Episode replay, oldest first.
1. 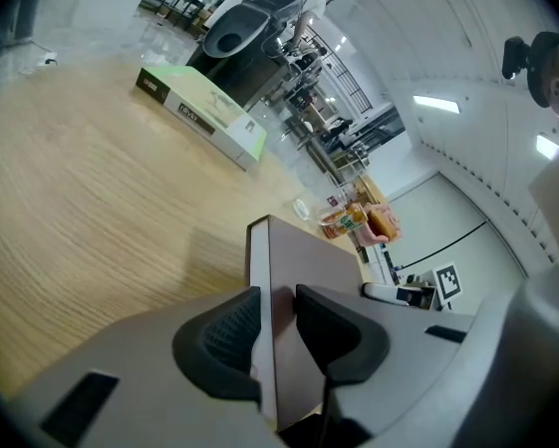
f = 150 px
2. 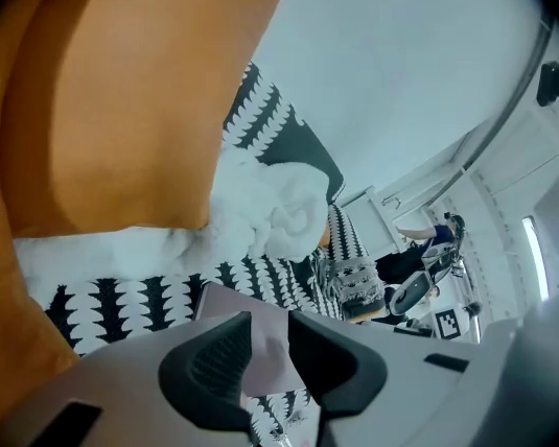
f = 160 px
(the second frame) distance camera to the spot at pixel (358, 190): 1.08m.
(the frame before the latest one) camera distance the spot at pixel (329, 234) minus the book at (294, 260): 0.28m.
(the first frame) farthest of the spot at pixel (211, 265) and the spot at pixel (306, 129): The spot at pixel (306, 129).
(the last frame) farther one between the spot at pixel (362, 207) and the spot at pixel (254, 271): The spot at pixel (362, 207).
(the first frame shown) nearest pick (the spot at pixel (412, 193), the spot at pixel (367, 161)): The spot at pixel (412, 193).
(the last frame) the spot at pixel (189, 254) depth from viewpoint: 0.20m.
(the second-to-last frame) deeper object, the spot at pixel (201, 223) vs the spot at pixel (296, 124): The spot at pixel (296, 124).
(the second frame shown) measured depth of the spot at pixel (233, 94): 0.12m.
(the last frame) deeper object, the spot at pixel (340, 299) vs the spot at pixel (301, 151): The spot at pixel (340, 299).
